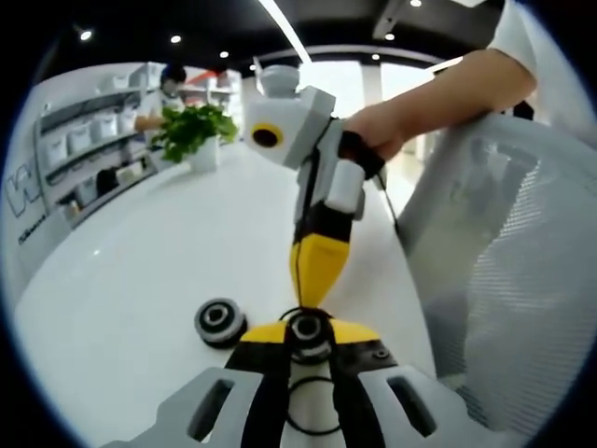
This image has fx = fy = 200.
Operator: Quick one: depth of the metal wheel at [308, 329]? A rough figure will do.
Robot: 0.12 metres
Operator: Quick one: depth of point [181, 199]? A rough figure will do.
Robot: 0.44 metres
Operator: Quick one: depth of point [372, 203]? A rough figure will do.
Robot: 0.32 metres
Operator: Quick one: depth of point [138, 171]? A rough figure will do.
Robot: 1.70 metres
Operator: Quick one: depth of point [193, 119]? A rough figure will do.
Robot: 0.56 metres
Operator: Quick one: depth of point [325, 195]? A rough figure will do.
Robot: 0.12 metres
